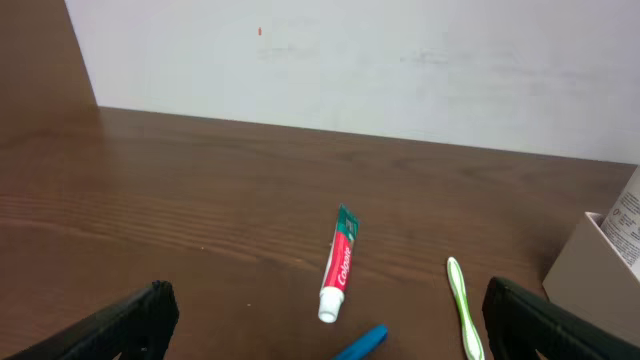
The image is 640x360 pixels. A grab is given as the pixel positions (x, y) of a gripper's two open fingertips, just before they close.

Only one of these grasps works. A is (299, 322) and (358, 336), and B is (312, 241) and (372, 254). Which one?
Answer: B

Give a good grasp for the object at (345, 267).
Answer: [[320, 255], [361, 263]]

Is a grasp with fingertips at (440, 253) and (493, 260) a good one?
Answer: No

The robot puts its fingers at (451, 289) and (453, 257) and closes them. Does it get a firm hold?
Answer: No

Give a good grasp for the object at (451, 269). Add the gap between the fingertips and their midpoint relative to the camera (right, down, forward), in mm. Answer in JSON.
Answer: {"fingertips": [[435, 275], [472, 278]], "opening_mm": 37, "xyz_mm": [132, 97, 325]}

